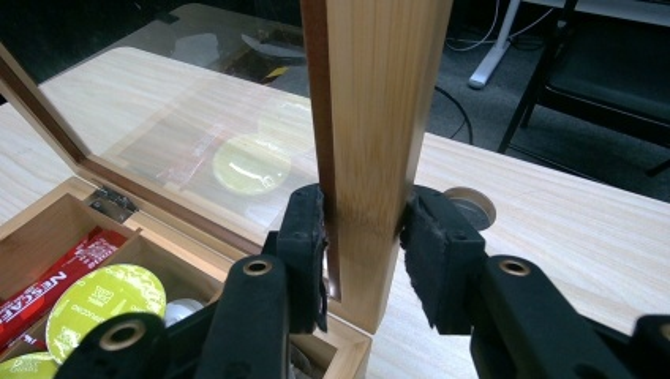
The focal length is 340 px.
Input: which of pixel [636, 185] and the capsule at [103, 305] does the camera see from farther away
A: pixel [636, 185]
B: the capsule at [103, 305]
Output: A
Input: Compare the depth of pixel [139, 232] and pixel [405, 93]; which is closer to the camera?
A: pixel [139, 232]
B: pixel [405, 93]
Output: B
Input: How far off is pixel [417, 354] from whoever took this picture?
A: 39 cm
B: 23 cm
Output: B
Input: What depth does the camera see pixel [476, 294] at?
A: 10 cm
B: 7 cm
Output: B
